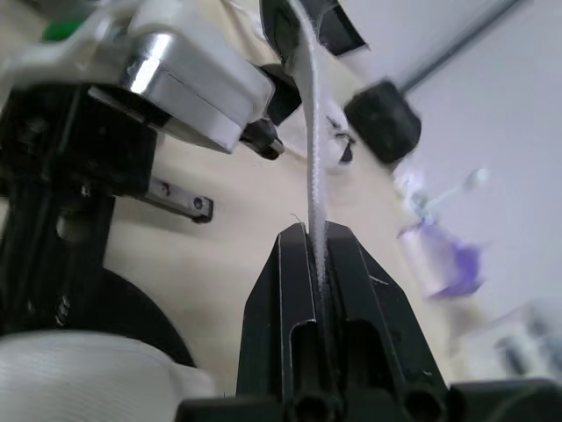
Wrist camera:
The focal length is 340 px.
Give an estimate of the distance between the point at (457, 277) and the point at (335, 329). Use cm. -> 45 centimeters.
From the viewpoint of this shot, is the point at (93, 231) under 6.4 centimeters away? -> No.
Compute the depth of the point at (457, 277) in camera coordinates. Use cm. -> 45 centimeters.
